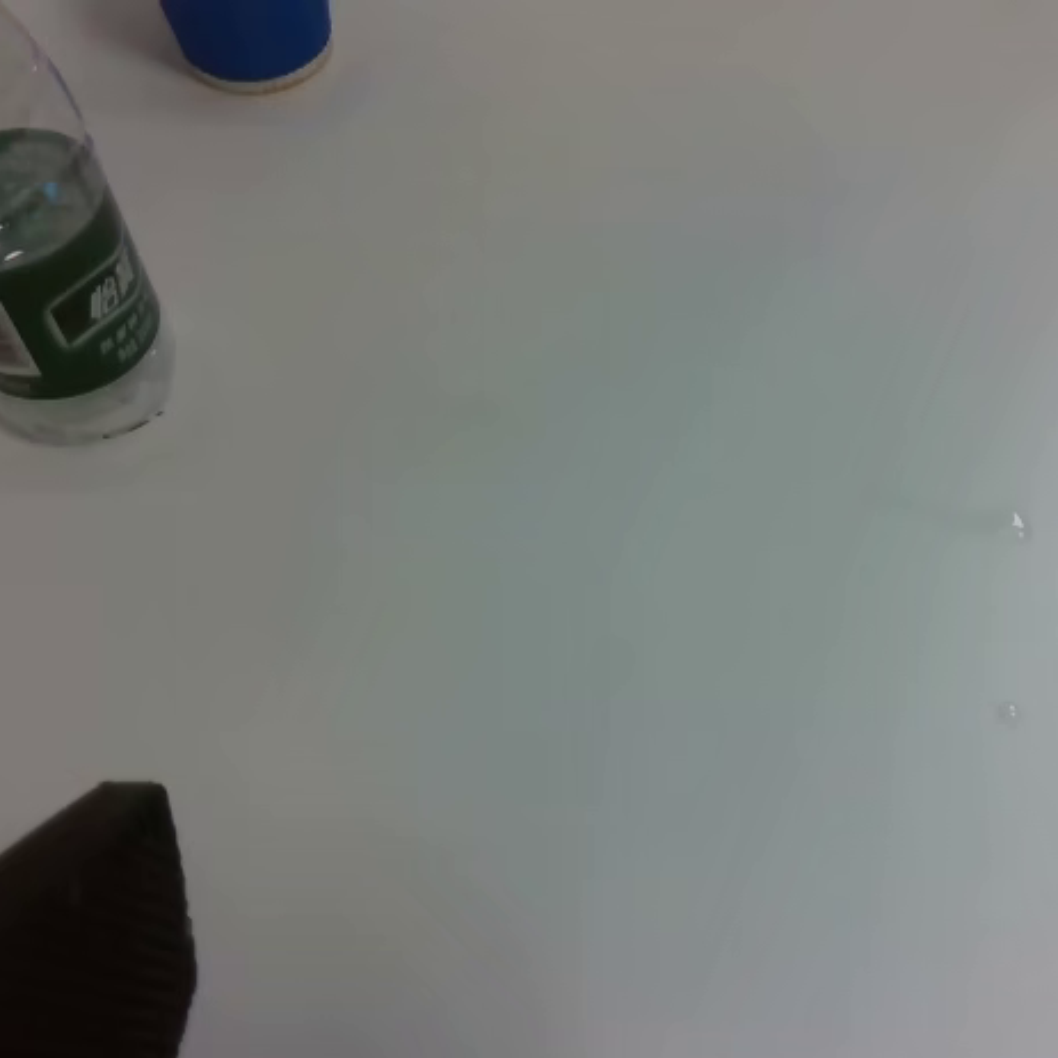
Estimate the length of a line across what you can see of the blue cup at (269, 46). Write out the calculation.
Physical size ≈ 5.4 cm
Endpoints: (181, 46), (330, 46)
Size in the image = 330 - 181 = 149 px
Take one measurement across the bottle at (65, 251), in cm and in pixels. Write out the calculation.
Physical size ≈ 10.9 cm
Endpoints: (65, 85), (65, 442)
Size in the image = 442 - 85 = 357 px
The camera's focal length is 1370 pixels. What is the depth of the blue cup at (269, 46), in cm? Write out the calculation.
Depth = focal length · physical size / size in the image = 1370 · 5.4 / 149 = 49.7 cm
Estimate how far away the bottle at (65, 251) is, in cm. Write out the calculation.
Depth = focal length · physical size / size in the image = 1370 · 10.9 / 357 = 41.8 cm
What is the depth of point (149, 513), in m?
0.425
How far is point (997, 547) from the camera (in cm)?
42.6
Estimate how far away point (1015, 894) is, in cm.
36.1
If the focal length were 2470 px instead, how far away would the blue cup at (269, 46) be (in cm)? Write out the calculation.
Depth = focal length · physical size / size in the image = 2470 · 5.4 / 149 = 89.5 cm
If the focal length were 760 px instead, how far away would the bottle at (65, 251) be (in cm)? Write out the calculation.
Depth = focal length · physical size / size in the image = 760 · 10.9 / 357 = 23.2 cm
